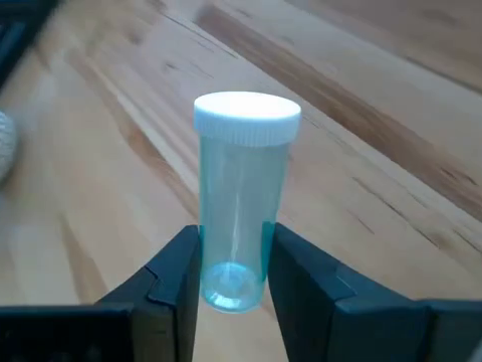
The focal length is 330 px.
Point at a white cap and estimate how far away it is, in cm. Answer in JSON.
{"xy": [245, 119], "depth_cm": 7.4}
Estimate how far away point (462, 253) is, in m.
0.131
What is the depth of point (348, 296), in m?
0.061
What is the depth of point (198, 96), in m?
0.230
